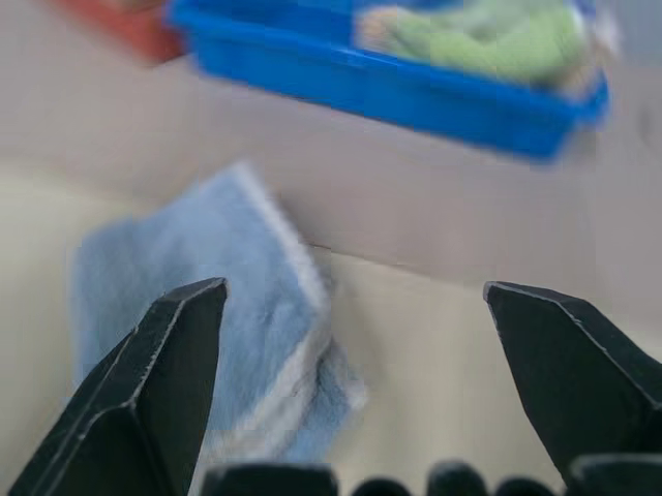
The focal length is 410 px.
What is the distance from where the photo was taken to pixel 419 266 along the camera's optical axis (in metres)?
0.233

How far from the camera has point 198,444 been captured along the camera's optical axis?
75mm

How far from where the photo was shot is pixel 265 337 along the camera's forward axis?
6.82 inches

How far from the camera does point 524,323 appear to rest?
0.086m

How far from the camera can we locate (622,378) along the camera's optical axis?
0.197ft

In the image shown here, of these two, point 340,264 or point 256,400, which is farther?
point 340,264

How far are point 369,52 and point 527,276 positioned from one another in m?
0.185

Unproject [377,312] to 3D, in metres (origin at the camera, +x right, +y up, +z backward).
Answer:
(0.026, -0.033, -0.210)

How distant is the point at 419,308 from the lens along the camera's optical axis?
21.2 cm

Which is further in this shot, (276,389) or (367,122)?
(367,122)

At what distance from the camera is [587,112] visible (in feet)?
0.909

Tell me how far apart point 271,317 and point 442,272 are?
0.105 meters

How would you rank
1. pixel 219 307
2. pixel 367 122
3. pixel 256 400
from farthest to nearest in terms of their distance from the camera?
pixel 367 122 > pixel 256 400 > pixel 219 307

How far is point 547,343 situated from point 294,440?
4.85 inches

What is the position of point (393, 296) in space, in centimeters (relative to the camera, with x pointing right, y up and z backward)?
(3.6, -2.6, -21.8)

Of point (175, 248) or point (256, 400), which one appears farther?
point (175, 248)

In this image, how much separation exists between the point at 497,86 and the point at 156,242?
24.1cm

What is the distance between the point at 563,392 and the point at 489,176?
23.6 centimetres

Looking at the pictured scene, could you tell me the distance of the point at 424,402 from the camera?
0.179 m

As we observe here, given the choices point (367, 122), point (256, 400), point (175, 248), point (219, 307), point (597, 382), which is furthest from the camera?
point (367, 122)

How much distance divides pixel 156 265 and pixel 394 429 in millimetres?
136

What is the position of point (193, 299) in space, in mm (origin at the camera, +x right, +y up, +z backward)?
(-26, -10, -79)

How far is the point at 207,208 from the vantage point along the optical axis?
21.9cm
